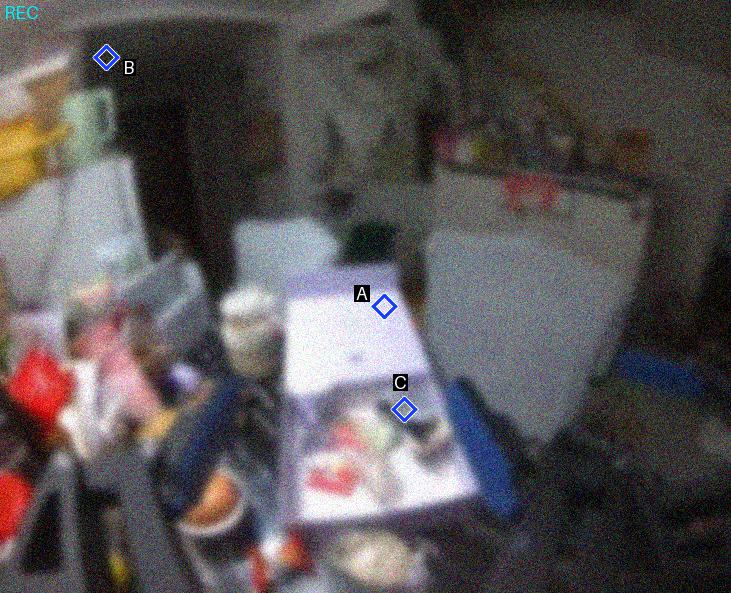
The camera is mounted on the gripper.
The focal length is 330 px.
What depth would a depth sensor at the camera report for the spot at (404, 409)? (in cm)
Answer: 40.4
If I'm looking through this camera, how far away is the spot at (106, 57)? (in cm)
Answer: 120.8
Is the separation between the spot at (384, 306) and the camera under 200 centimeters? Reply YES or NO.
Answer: YES.
